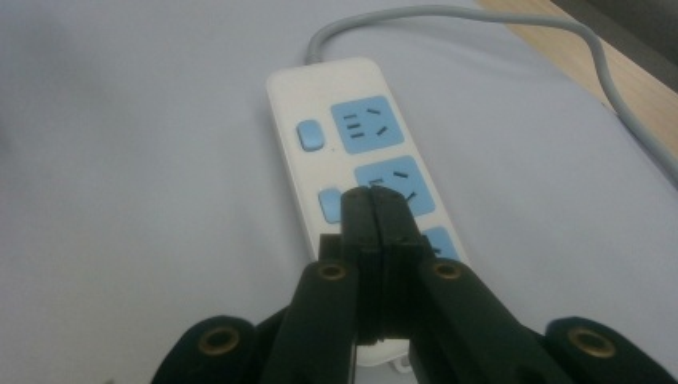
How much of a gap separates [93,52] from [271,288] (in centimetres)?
20.6

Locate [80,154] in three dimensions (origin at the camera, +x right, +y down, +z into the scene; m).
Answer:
(-0.153, -0.022, 0.205)

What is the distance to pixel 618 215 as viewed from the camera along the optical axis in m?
0.220

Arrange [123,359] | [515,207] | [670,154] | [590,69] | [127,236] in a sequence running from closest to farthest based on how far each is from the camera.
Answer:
[123,359], [127,236], [515,207], [670,154], [590,69]

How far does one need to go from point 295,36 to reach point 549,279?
0.236 m

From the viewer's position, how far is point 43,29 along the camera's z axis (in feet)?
0.793

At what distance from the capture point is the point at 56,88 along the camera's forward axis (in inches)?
8.76

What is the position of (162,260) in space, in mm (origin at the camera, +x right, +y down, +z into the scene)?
(-94, 36, 184)

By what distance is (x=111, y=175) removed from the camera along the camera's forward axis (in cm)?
20.1

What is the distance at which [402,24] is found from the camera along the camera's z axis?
0.905 feet

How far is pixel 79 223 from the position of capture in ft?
0.618

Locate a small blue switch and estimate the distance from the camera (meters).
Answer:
(330, 205), 0.173 meters

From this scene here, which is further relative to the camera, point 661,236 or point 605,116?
point 605,116

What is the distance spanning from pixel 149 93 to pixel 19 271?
0.404 feet

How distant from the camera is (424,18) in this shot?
0.282 meters

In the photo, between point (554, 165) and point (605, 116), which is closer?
point (554, 165)

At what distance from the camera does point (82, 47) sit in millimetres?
238

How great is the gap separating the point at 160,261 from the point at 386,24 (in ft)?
0.765
